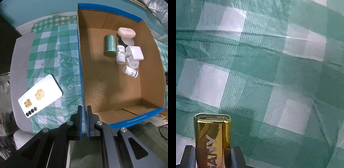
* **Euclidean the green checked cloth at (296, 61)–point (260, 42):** 1.2 inches
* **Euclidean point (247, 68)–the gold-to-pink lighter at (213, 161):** 2.8 inches
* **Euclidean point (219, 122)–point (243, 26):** 3.1 inches
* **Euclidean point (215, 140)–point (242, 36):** 3.2 inches
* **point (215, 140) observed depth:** 4.3 inches
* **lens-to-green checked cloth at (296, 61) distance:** 5.8 inches
